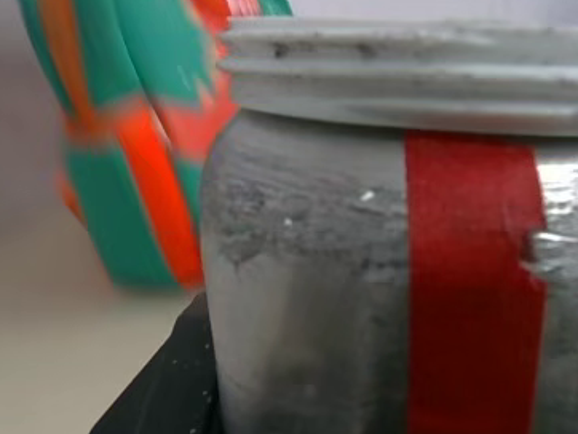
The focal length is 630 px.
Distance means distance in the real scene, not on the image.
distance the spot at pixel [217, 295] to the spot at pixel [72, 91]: 35 cm
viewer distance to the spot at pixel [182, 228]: 39 cm
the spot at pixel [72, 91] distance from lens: 38 cm
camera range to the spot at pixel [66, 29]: 37 cm
